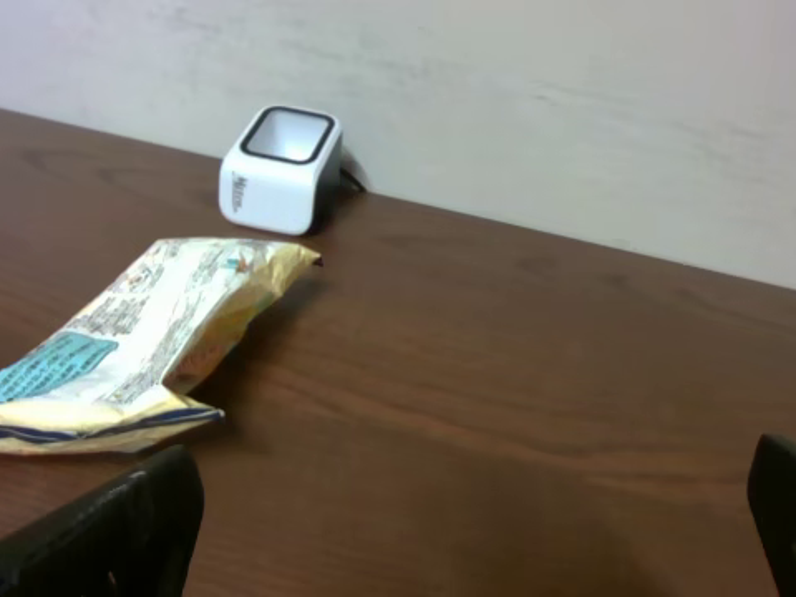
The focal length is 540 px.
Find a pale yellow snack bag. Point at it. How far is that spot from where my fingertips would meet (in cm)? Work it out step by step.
Where the fingertips would meet: at (465, 494), depth ≈ 9.5 cm
Pale yellow snack bag: at (90, 397), depth ≈ 24.8 cm
Ahead = object depth − fingertip depth = 24.8 − 9.5 = 15.3 cm
Right of the fingertips ≈ -17.4 cm
Down from the fingertips ≈ 1.2 cm
Total distance = √(ahead² + right² + down²) = √(15.3² + (-17.4)² + 1.2²) = 23.2 cm
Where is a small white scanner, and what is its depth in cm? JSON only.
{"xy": [281, 165], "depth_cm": 48.3}
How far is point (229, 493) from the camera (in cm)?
26.9
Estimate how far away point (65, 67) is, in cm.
61.2
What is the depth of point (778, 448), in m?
0.087
